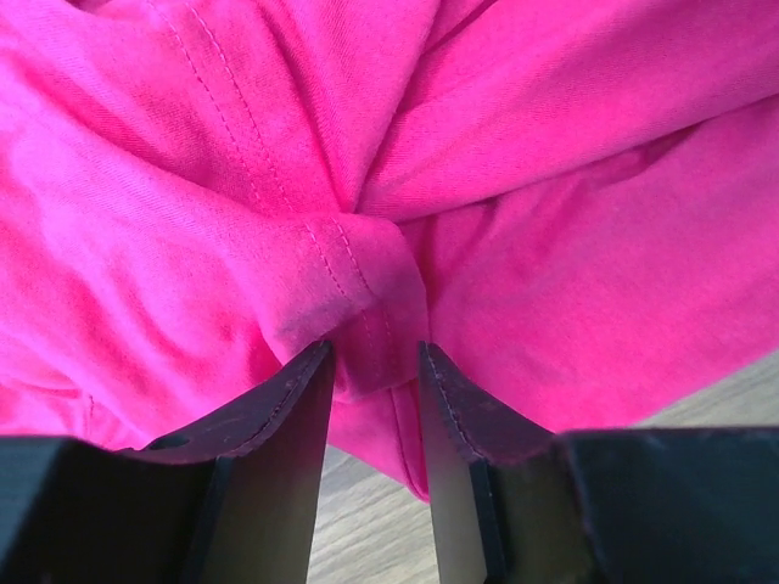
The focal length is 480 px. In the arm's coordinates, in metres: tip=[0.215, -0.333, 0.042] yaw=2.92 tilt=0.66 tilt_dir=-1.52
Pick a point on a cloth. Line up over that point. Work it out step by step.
Cloth: at (531, 185)
Spot straight below the gripper: (374, 350)
Error right in the image: about 0.045 m
Error up in the image: about 0.051 m
Image right, in the arm's axes = (cos(yaw), sin(yaw)) = (cos(2.92), sin(2.92)) = (-0.976, 0.220)
Image up, in the arm's axes = (-sin(yaw), cos(yaw)) = (-0.220, -0.976)
Move = error right * image right + error up * image up = 0.045 * (-0.976, 0.220) + 0.051 * (-0.220, -0.976) = (-0.055, -0.040) m
New position = tip + move = (0.215, -0.333) + (-0.055, -0.040) = (0.160, -0.373) m
Length of the move = sqrt((-0.055)^2 + (-0.040)^2) = 0.068 m
Already lined up (within 0.02 m)? 0.068 >= 0.02, so no
